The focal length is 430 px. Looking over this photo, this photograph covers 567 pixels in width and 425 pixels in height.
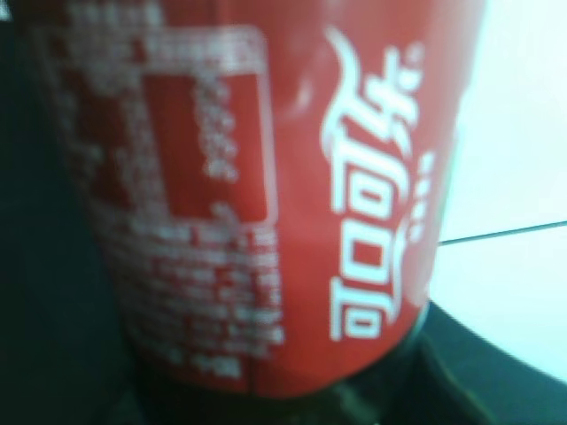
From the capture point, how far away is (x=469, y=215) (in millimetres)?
350

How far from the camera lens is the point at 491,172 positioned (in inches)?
13.06

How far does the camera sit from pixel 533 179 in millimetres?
329

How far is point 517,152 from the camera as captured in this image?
32.2 centimetres

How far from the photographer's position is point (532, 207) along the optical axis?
342 mm

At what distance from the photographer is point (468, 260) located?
369 mm

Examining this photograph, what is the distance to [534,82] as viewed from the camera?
29.9 centimetres

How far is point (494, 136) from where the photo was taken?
32.0 centimetres

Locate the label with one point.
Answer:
(258,213)
